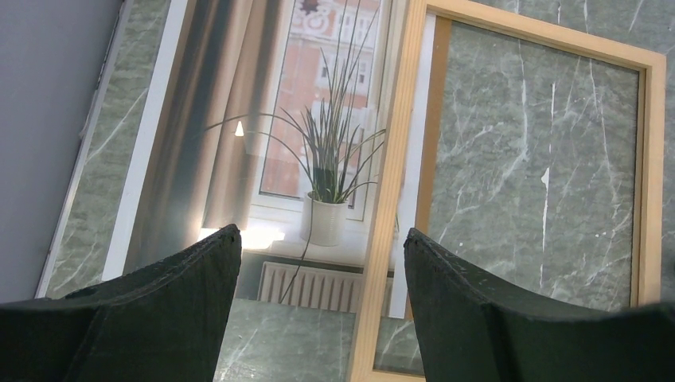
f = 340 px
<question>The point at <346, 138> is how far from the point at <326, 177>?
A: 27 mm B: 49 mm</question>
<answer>B</answer>
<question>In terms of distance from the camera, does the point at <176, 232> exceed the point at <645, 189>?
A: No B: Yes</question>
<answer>A</answer>
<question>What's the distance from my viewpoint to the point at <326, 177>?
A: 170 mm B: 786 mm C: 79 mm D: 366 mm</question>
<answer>D</answer>
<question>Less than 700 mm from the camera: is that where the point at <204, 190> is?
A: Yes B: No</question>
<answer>A</answer>
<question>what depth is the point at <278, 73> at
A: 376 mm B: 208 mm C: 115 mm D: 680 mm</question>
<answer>A</answer>
